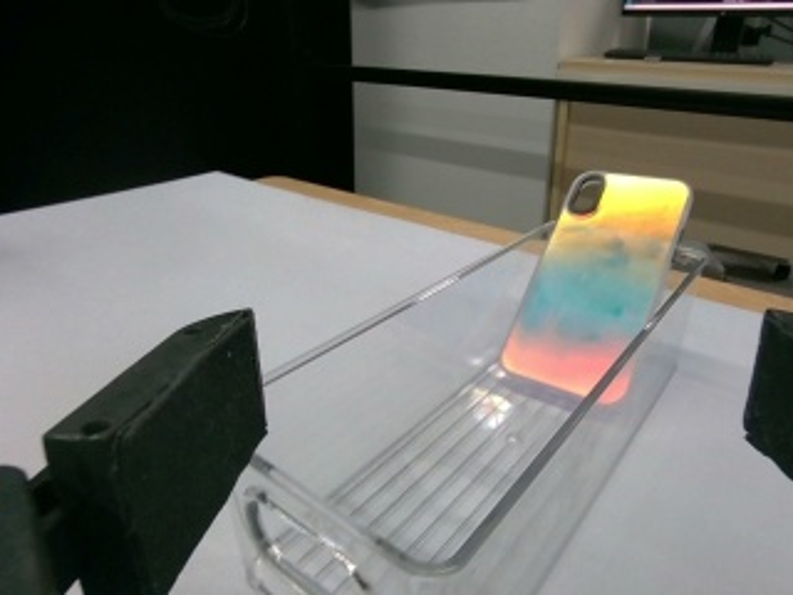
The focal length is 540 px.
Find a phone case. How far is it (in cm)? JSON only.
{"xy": [595, 286], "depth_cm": 31.1}
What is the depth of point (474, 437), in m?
0.27
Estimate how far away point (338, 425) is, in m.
0.22
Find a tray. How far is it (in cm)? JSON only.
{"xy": [422, 482], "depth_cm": 23.8}
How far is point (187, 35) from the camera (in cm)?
140.4
